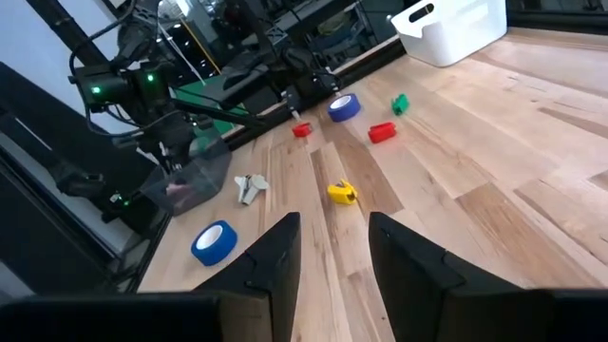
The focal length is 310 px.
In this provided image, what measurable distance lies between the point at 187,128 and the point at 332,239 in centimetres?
37.9

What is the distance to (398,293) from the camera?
0.261 feet

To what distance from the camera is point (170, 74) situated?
1.841 ft

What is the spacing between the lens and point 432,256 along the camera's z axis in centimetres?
7.1

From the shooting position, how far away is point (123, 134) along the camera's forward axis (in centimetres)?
55.0

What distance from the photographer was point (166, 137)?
562 mm

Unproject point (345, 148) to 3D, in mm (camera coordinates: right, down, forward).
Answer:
(57, -35, 486)

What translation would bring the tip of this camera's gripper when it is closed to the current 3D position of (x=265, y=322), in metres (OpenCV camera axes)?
(-0.019, 0.009, -0.054)

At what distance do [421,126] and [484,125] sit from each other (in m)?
0.084

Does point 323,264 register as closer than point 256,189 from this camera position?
Yes

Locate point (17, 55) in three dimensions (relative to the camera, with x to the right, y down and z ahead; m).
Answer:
(-2.372, -0.938, 2.471)

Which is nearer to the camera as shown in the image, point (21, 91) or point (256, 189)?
point (256, 189)

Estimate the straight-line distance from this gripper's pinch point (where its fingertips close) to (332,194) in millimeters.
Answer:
271

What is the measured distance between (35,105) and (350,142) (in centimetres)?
307.7

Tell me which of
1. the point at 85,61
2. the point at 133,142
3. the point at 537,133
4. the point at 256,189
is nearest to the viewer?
the point at 537,133

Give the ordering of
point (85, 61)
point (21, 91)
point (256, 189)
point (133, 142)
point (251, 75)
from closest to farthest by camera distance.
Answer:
point (256, 189)
point (133, 142)
point (85, 61)
point (251, 75)
point (21, 91)

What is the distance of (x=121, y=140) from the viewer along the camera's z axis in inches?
21.27

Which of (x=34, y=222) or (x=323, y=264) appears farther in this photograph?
(x=34, y=222)

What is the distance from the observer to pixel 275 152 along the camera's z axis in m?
0.615

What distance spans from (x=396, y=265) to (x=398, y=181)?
11.46 inches

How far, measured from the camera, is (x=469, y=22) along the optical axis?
1.599 ft

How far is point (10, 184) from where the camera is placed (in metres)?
2.395

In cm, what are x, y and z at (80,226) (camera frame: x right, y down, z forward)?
(-210.6, 51.1, 279.0)

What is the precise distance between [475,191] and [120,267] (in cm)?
337.1

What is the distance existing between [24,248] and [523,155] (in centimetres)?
335.5

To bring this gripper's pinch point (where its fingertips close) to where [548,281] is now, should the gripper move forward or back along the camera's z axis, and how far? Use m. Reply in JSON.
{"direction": "forward", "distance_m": 0.093}

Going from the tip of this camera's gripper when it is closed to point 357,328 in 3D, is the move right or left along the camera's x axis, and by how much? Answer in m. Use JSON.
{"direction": "right", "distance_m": 0.028}
